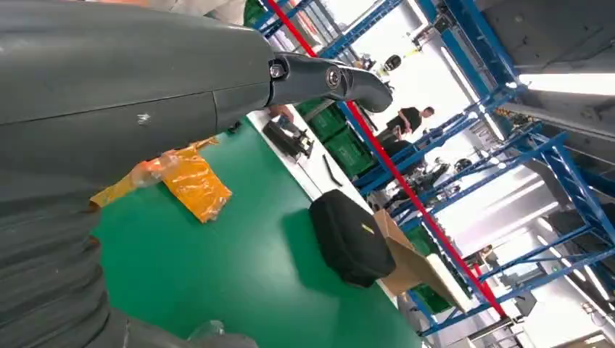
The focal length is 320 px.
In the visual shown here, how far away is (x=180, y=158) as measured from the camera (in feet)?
1.733

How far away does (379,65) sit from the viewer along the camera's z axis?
13.806 ft

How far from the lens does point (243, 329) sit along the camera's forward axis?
43.1cm
